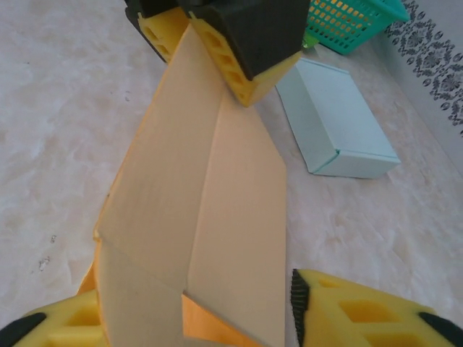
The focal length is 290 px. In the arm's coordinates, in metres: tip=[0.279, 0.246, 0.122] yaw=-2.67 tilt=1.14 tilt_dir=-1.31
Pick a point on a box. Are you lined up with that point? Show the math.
Box: at (195, 188)
Spot straight below the gripper: (157, 331)
Error right in the picture: about -0.017 m, ignoring height (the point only appears right of the landing spot because of the viewpoint)
Error up in the picture: about 0.031 m
Picture right, in the arm's axes = (cos(yaw), sin(yaw)) = (cos(-2.67), sin(-2.67)) = (-0.891, -0.454)
Picture up, in the arm's axes = (-sin(yaw), cos(yaw)) = (0.454, -0.891)
Move = error right * picture right + error up * picture up = -0.017 * (-0.891, -0.454) + 0.031 * (0.454, -0.891) = (0.029, -0.020) m
Target = tip + move = (0.279, 0.246) + (0.029, -0.020) = (0.308, 0.226) m
Length of the move = sqrt(0.029^2 + (-0.020)^2) = 0.035 m
Lined up (within 0.02 m)? 0.035 >= 0.02, so no
